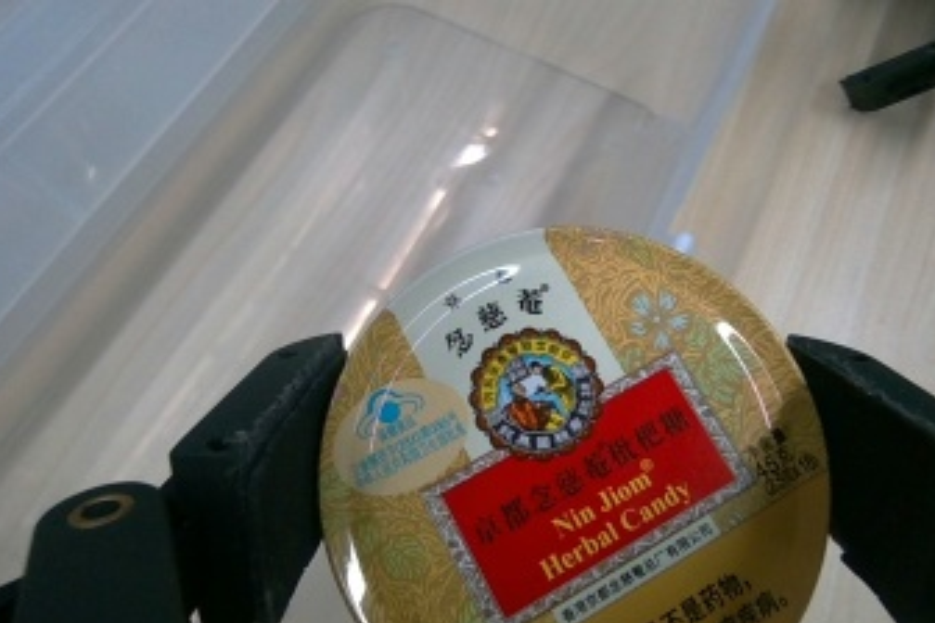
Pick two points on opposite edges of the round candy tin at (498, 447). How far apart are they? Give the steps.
Actual size ~ 6.6 cm
Edges: (324, 447), (822, 447)
Size in the image = 822 - 324 = 498 px
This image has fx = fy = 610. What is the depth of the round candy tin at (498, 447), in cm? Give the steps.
Distance from the camera = focal length * actual size / size in the image = 610 * 6.6 / 498 = 8.1 cm
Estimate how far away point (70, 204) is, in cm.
26.4
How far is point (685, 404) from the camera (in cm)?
7.9
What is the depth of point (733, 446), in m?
0.079
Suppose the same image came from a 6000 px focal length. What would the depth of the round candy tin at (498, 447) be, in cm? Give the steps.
Distance from the camera = focal length * actual size / size in the image = 6000 * 6.6 / 498 = 79.5 cm
